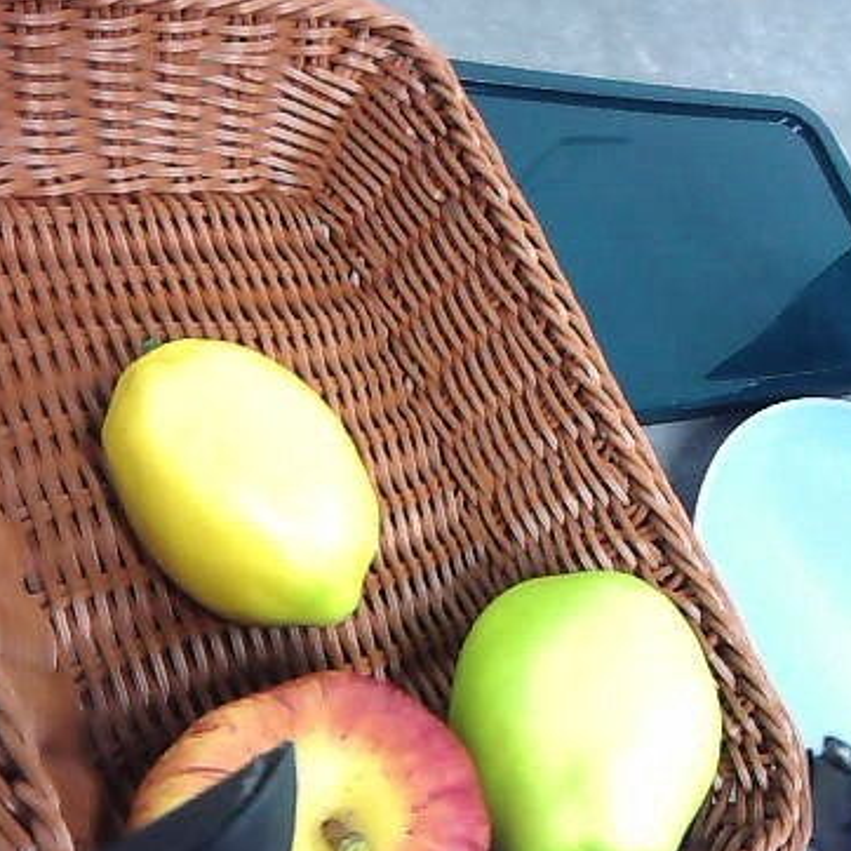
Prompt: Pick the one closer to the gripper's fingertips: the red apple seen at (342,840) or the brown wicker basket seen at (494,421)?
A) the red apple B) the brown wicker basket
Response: A

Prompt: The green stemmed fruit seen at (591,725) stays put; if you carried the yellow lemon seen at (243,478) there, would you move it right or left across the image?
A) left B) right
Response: B

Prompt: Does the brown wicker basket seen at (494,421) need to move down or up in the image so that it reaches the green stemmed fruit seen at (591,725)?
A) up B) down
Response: B

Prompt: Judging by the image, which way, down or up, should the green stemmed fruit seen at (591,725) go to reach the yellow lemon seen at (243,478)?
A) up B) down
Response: A

